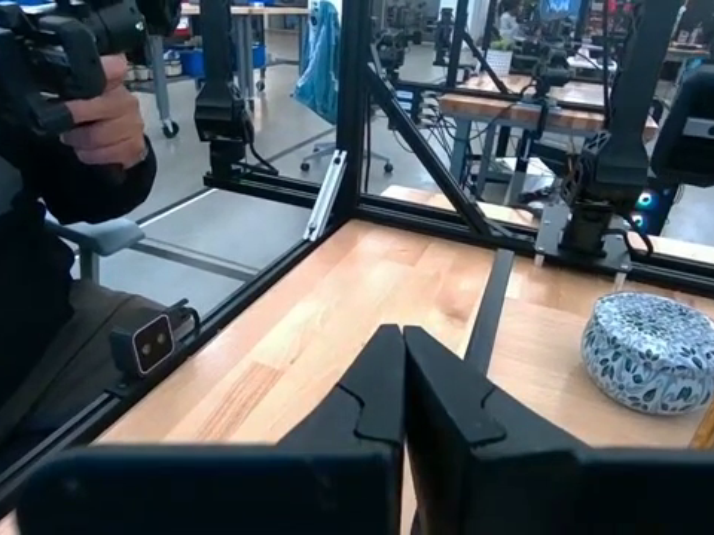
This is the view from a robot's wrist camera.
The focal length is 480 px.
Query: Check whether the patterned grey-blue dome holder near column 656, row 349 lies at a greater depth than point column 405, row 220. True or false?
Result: False.
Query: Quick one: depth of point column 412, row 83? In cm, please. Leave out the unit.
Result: 201.6
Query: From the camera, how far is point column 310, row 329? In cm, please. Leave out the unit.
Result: 51.8
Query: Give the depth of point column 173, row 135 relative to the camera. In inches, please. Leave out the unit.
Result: 156.2
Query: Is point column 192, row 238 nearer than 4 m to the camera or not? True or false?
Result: True.
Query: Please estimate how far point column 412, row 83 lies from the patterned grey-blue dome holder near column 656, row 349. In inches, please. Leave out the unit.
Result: 77.9
